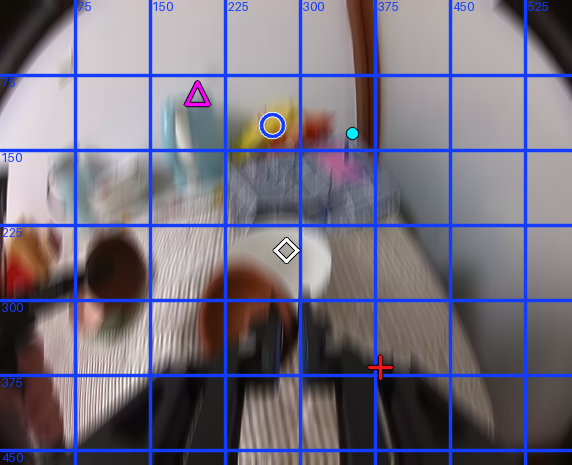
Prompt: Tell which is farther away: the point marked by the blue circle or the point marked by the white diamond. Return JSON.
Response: {"answer": "point marked by the blue circle"}

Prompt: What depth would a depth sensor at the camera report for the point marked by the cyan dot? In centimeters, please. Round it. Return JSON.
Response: {"answer_cm": 56}

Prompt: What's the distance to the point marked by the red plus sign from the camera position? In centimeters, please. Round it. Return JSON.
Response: {"answer_cm": 7}

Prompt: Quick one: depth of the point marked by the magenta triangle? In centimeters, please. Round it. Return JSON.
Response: {"answer_cm": 42}

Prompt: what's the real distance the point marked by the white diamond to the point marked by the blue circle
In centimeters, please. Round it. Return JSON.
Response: {"answer_cm": 30}

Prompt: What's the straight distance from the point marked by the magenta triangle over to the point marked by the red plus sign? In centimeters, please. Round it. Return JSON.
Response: {"answer_cm": 61}

